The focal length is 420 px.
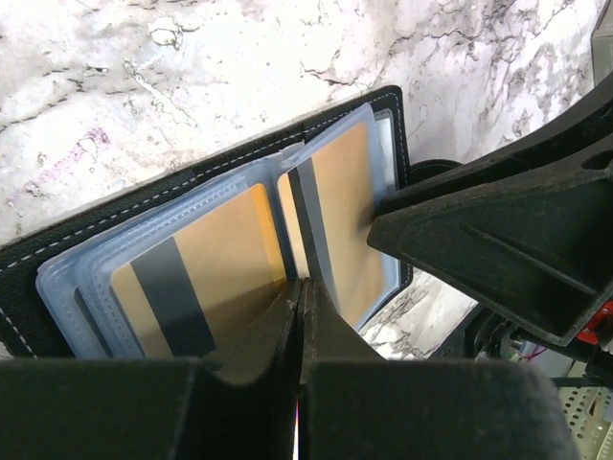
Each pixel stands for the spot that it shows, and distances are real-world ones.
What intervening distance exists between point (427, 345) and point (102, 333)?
8.55 inches

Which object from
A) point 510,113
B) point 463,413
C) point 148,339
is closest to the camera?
point 463,413

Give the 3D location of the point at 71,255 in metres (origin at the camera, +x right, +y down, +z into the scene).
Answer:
(-0.054, 0.006, 0.097)

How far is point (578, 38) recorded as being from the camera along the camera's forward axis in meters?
0.332

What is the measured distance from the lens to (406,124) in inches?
7.53

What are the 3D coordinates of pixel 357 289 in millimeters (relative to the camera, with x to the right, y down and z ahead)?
(23, 26, 182)

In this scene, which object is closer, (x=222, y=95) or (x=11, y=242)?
(x=11, y=242)

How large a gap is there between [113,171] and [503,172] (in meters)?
0.136

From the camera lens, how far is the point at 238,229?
12.6 centimetres

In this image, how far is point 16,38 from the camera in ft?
0.290

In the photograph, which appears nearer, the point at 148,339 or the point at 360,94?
the point at 148,339

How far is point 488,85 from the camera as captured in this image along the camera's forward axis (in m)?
0.240

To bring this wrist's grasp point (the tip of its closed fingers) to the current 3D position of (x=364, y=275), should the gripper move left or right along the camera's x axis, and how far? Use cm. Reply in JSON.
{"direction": "right", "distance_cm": 2.7}

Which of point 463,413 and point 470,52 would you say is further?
point 470,52

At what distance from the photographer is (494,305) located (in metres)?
0.150

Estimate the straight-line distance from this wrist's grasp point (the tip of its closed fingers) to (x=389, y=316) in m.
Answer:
0.093

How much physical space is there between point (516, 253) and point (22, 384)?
14.4cm

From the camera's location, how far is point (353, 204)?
0.167 m

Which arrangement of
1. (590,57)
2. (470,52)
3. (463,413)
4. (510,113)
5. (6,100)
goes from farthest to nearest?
(590,57) > (510,113) > (470,52) > (6,100) > (463,413)

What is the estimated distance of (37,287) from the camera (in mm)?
94

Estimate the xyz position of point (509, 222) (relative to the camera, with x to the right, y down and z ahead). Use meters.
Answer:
(0.070, -0.003, 0.140)

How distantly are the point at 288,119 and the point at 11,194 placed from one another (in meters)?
0.083

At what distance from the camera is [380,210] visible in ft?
0.584

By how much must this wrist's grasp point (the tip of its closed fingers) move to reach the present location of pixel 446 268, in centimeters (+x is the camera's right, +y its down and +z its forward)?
(5.4, -0.6, 0.7)

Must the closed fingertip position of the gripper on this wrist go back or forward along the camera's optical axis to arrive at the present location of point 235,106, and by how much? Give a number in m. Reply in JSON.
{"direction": "back", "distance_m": 0.022}

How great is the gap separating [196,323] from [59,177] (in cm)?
5.2

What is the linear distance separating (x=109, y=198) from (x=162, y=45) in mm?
42
